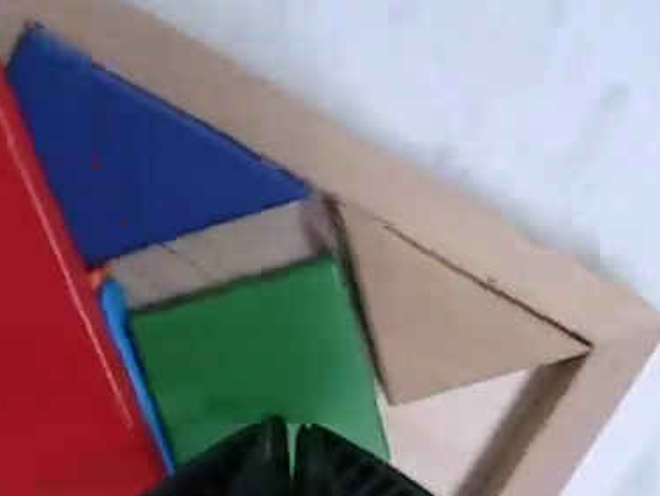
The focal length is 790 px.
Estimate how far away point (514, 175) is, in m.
0.14
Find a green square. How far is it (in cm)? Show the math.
Location: (237, 355)
Endpoints: (161, 416), (367, 353)
Apparent size = sqrt((367 - 161)^2 + (416 - 353)^2) = 215 px
Physical size: about 3.8 cm
Distance = focal length * physical size / apparent size = 790 * 3.8 / 215 = 14.0 cm
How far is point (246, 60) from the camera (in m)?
0.13
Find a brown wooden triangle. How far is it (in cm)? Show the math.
Location: (445, 330)
Endpoints: (389, 400), (463, 274)
Apparent size = sqrt((463 - 389)^2 + (400 - 274)^2) = 146 px
Physical size: about 2.6 cm
Distance = focal length * physical size / apparent size = 790 * 2.6 / 146 = 14.1 cm
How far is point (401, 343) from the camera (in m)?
0.14
